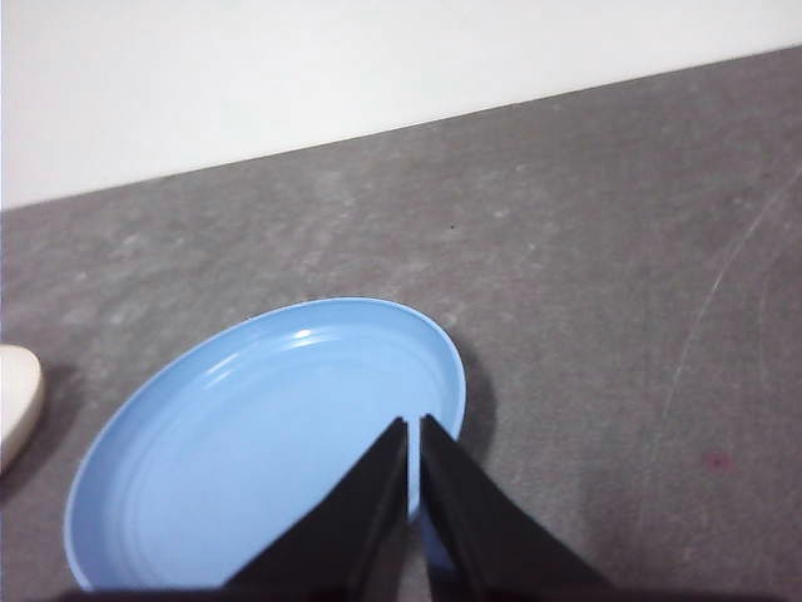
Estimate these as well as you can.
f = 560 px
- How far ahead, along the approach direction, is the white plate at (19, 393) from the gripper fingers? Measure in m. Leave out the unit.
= 0.230
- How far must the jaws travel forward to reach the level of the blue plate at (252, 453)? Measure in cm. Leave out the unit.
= 14.4
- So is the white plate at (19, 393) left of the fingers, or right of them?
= left
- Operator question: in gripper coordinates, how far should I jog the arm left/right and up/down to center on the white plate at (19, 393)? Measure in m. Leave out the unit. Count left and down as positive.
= [0.265, 0.125]
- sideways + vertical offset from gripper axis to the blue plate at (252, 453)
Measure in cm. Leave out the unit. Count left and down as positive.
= [8.4, 11.1]
